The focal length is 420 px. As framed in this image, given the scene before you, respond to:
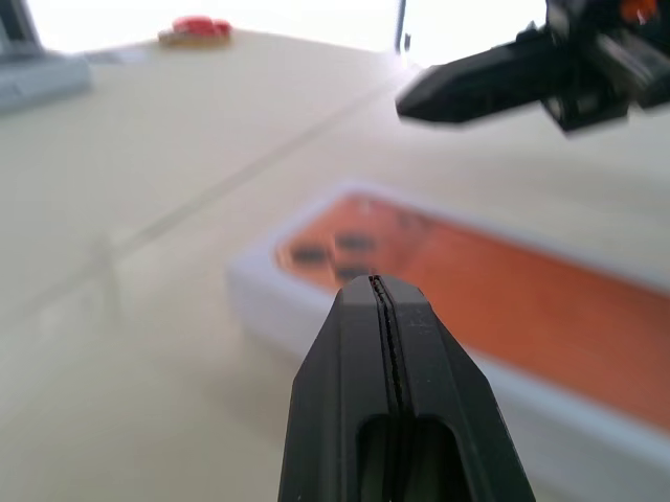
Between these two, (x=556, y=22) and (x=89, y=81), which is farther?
(x=89, y=81)

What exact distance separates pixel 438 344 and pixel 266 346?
0.348 ft

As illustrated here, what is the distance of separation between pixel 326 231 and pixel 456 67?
0.09 m

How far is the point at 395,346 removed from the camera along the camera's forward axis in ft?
0.22

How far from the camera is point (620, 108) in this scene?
17.0cm

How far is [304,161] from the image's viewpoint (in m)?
0.32

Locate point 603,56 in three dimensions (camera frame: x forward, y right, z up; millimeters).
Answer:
(150, 99, 72)

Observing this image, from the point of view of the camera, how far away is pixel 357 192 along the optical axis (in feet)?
0.69

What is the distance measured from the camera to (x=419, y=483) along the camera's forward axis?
6.1 centimetres

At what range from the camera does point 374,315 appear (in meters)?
0.07

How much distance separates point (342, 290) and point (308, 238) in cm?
8.6

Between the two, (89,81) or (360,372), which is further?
(89,81)

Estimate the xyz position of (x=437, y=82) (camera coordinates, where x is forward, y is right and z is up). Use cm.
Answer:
(17.2, 4.3, 7.2)

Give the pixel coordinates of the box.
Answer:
(522,303)

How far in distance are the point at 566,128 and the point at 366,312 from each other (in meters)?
0.15

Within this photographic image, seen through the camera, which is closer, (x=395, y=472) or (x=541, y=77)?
(x=395, y=472)

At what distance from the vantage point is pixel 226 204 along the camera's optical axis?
0.860 feet

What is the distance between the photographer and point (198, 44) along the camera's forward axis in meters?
0.63
